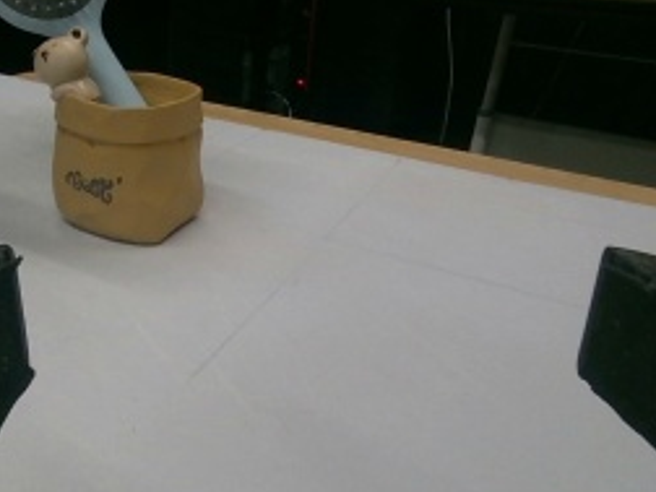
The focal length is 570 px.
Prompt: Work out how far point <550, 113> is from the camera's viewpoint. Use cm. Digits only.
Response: 164.2

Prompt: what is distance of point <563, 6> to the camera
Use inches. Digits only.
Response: 39.9

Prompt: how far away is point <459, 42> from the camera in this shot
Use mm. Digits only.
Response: 1644

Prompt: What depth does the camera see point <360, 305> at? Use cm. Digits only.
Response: 26.8

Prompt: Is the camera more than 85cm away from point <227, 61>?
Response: yes

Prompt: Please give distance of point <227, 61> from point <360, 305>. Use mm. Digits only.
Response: 1580

